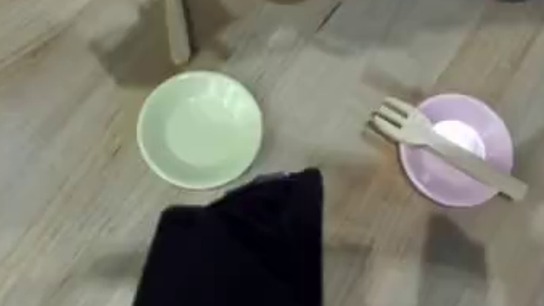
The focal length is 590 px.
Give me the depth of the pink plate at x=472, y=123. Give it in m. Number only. 0.396
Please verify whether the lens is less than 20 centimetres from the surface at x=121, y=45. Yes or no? No.
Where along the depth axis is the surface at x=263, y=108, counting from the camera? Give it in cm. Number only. 40.0
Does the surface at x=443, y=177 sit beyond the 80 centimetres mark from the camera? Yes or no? No.
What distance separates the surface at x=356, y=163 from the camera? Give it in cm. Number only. 39.3
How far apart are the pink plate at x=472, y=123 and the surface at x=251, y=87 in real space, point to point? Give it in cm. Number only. 15.4
